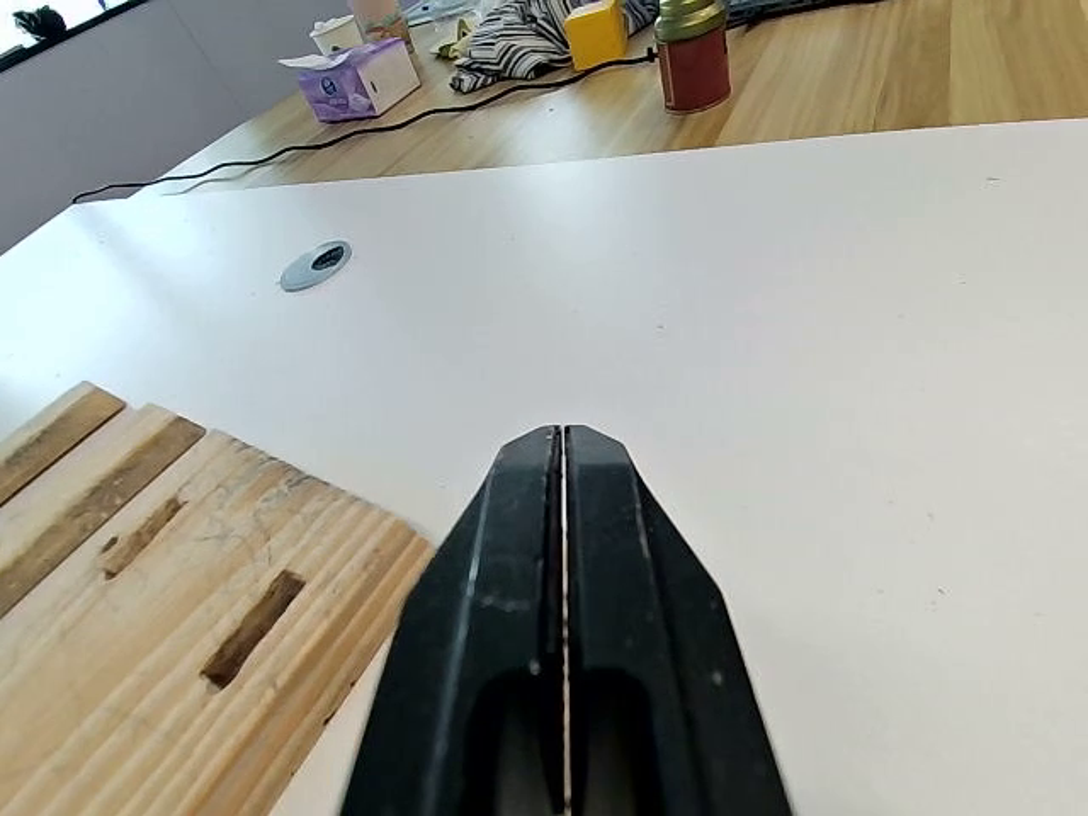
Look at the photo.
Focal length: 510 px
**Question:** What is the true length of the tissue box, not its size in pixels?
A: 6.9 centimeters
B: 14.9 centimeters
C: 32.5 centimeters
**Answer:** B

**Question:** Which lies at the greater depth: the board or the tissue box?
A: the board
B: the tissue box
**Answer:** B

